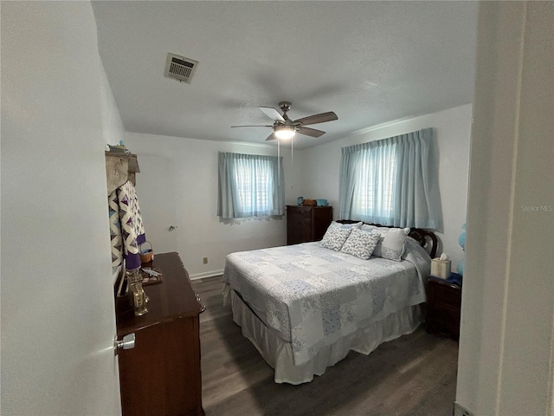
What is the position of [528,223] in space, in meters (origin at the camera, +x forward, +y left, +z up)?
(0.32, -0.37, -0.02)

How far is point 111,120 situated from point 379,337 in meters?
3.15

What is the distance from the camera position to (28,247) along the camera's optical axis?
0.29 metres

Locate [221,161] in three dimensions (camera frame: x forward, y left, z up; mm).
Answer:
(4012, 1007, 835)

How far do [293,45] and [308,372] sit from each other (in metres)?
2.38

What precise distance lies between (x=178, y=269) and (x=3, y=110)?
6.39ft

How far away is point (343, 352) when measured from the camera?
1970mm

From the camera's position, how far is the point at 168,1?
1132mm

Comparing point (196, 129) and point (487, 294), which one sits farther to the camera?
point (196, 129)

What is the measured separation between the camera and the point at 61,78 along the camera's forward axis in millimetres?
418

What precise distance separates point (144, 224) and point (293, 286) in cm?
273

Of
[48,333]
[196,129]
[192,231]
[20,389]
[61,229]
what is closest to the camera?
[20,389]

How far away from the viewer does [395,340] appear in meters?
2.25

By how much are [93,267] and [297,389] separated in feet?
5.76

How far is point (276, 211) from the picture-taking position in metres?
4.58

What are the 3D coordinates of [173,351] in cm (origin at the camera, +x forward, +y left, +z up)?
(131, 61, -84)

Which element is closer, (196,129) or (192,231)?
(196,129)

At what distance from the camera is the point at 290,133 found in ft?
7.82

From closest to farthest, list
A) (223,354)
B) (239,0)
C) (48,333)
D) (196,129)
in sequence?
(48,333), (239,0), (223,354), (196,129)

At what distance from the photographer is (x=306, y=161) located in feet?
16.0

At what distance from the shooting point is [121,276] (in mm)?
1696

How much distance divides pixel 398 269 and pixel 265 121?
238 cm

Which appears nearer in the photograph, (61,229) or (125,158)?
(61,229)
